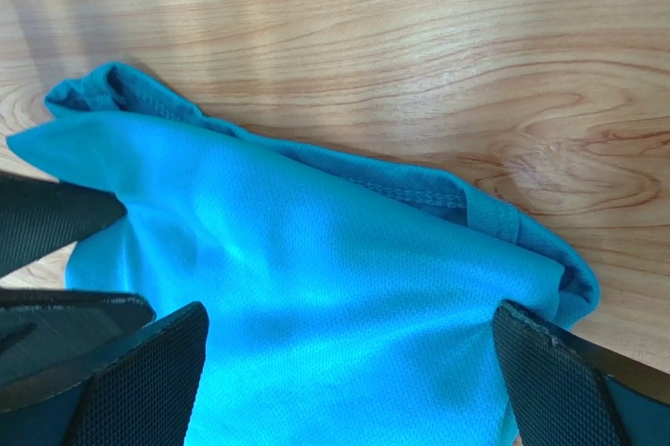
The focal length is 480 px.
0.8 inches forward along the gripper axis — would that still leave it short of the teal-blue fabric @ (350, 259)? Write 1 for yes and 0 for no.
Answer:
0
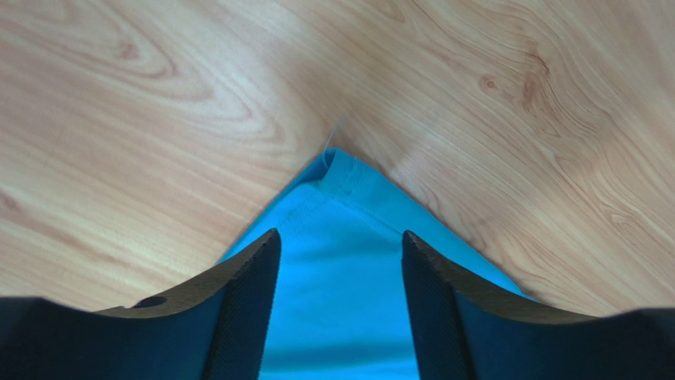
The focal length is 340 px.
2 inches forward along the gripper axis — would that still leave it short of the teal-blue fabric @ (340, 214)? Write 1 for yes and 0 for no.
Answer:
0
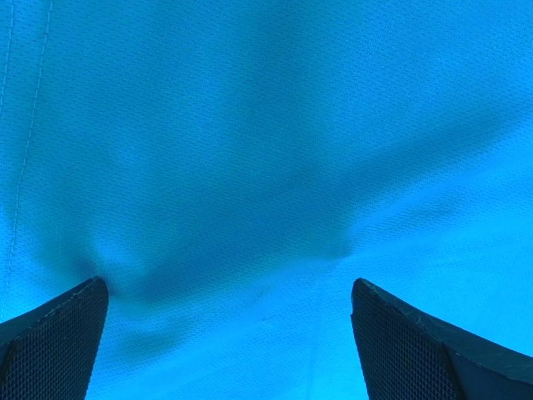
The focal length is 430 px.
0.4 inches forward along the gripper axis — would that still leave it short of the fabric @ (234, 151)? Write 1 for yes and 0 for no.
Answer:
1
